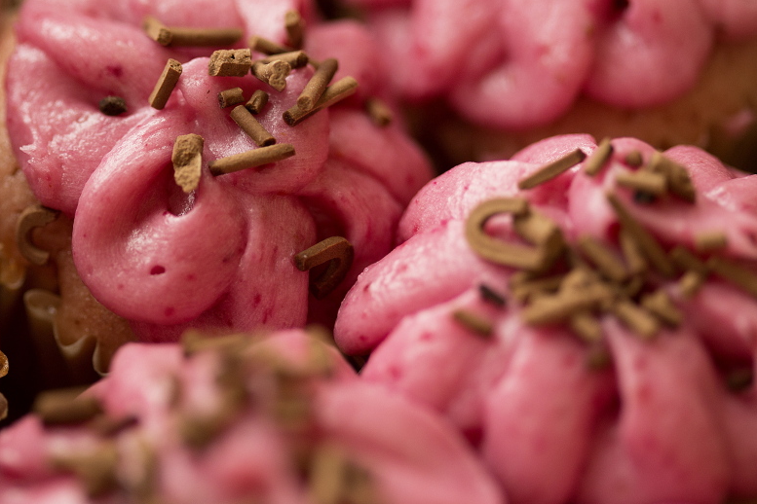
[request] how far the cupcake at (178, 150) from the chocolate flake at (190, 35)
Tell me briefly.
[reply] The Euclidean distance from the cupcake at (178, 150) to the chocolate flake at (190, 35) measures 19 millimeters.
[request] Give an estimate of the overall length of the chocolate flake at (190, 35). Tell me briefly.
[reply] The actual length of the chocolate flake at (190, 35) is close to 13 millimeters.
